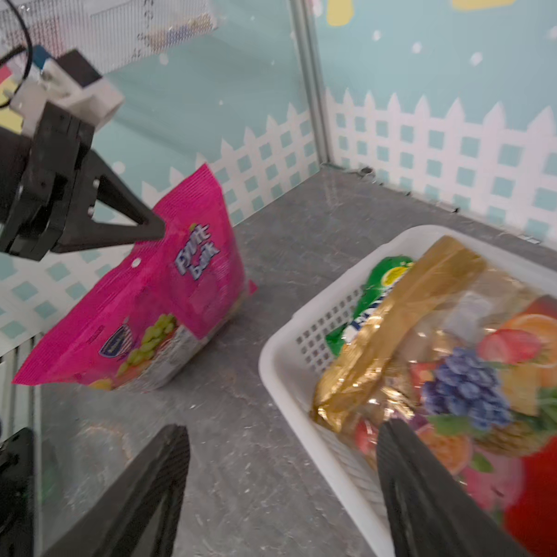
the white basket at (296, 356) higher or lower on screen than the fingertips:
Higher.
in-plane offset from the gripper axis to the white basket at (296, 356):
0.5 in right, 5.4 in down.
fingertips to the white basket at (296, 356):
9.5 in.
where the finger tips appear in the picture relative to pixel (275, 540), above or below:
Above.
